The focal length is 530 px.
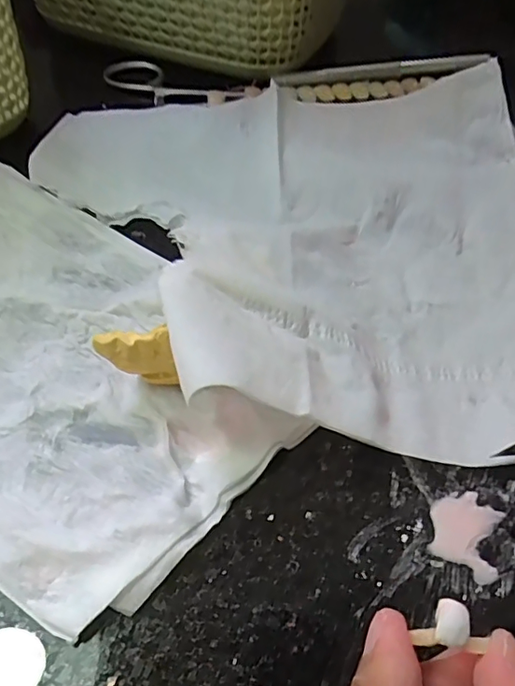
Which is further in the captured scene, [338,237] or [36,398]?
[338,237]

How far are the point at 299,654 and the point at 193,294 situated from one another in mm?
96

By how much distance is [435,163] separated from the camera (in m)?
0.24

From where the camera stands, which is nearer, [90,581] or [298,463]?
[90,581]

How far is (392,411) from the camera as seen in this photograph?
15.7cm

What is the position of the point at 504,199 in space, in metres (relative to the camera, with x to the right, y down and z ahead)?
(0.098, -0.052, 0.228)

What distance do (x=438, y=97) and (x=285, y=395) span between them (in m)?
0.19

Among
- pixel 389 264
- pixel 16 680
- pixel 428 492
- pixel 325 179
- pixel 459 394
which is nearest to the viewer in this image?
pixel 16 680

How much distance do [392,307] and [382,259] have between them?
2.6 cm

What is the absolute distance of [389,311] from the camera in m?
0.19

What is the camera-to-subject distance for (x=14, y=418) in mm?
159

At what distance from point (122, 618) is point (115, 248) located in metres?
0.14

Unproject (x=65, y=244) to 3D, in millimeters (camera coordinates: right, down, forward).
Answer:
(-71, -32, 216)

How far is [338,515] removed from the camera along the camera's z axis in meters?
0.14

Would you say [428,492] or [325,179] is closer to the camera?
[428,492]

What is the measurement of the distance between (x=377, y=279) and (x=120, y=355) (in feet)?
0.32

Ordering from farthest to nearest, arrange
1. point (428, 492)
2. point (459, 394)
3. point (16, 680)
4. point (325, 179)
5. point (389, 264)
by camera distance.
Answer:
point (325, 179), point (389, 264), point (459, 394), point (428, 492), point (16, 680)

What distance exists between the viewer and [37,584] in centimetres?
12.4

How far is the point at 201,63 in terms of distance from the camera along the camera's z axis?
30.1 cm

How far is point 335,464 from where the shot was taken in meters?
0.15

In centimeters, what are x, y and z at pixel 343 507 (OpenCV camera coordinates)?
(2.4, 4.7, 14.2)

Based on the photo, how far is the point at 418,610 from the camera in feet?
0.40

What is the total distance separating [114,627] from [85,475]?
0.04 m
